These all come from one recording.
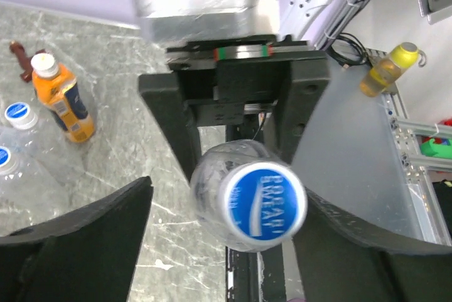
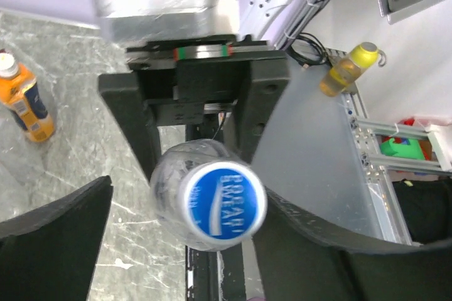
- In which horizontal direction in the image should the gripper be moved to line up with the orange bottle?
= left
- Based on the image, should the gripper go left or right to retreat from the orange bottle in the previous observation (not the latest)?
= right
